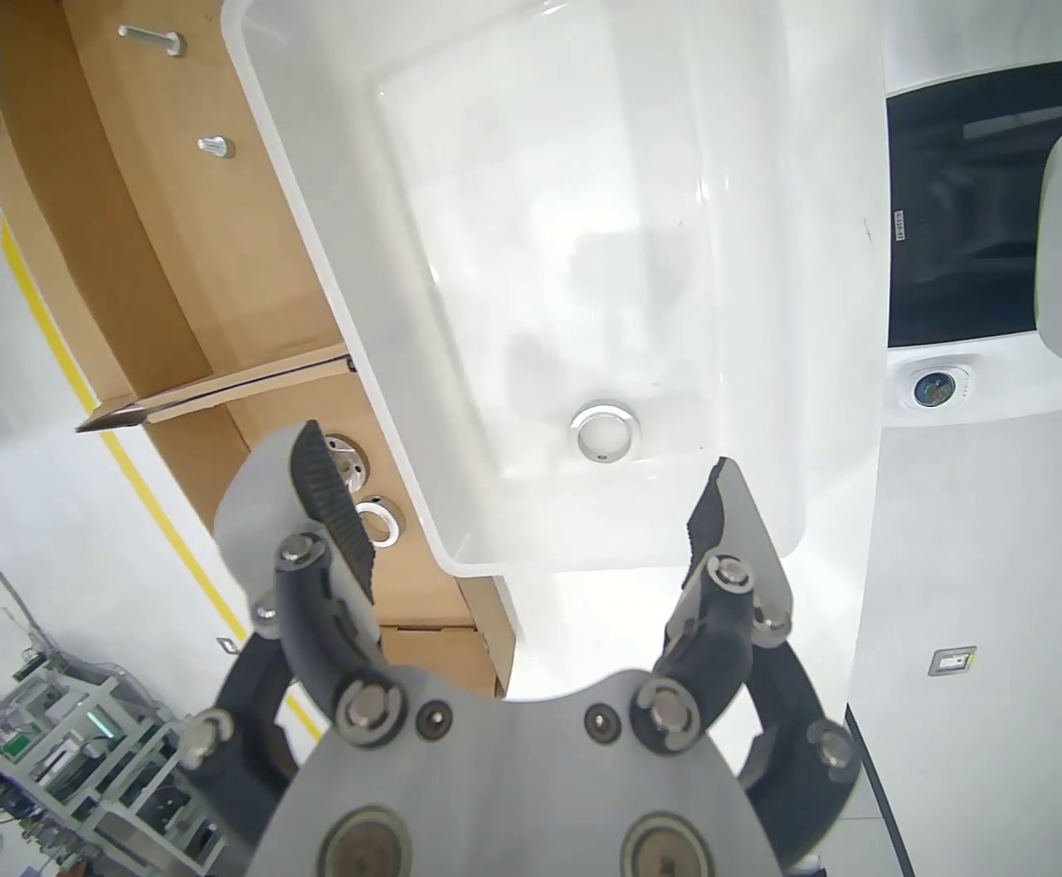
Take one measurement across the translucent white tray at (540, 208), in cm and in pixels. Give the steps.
True span: about 24.1 cm
Opposite edges: (325, 289), (789, 264)
Span in pixels = sqrt((789 - 325)^2 + (289 - 264)^2) = 465 px
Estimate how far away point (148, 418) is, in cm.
30.2
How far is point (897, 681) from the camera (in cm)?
104.2
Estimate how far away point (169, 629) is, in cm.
205.6
